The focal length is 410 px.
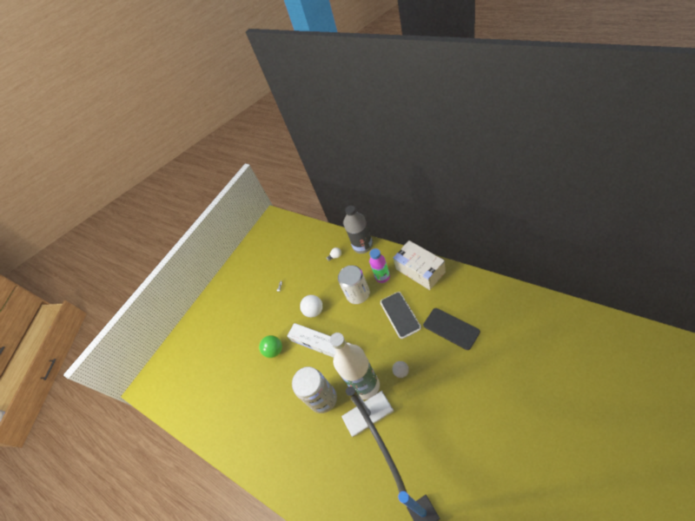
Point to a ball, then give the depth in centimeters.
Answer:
(311, 306), 122.7 centimeters

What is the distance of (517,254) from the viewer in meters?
1.506

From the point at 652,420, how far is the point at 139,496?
187.0 cm

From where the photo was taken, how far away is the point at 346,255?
138.0cm

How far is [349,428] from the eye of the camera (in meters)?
1.046

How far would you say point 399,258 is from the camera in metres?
1.243

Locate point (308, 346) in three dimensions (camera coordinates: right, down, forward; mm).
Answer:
(-113, 253, 1211)

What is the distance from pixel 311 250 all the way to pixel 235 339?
0.383 m

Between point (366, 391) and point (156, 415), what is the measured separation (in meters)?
0.642

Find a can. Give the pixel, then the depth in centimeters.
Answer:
(354, 284), 117.6 centimeters

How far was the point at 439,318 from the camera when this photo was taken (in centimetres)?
116.4

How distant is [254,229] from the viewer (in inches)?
61.18

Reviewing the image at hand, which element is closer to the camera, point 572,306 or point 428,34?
point 572,306

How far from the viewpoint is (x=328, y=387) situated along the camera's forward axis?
104.7cm

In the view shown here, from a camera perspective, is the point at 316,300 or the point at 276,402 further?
the point at 316,300

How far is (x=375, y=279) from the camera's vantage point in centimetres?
129.4

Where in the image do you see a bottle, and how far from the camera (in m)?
(357, 231), 1.275 m

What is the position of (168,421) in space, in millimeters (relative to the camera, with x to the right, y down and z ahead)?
(-518, 465, 1195)

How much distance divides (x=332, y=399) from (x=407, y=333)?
0.276 metres

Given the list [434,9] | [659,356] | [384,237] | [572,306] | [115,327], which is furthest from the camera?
[434,9]

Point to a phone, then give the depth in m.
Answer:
(452, 328), 1.137 m
